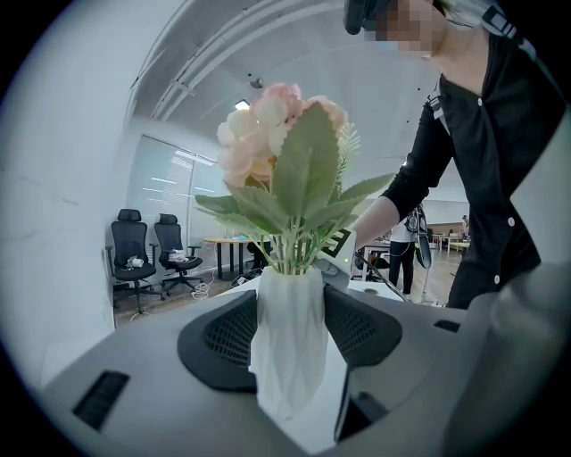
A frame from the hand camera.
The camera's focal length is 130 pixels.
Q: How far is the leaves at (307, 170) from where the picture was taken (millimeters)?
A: Around 70 millimetres.
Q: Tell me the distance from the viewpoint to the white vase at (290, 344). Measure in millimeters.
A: Around 78 millimetres.
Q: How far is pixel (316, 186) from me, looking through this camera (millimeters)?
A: Around 73 millimetres.
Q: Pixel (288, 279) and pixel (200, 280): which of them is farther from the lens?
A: Pixel (200, 280).
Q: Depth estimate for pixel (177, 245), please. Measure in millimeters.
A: Around 1775 millimetres.
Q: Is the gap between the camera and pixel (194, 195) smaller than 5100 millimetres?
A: Yes.
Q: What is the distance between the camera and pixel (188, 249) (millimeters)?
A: Around 2144 millimetres.
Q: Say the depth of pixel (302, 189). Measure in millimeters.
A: Around 73 millimetres.
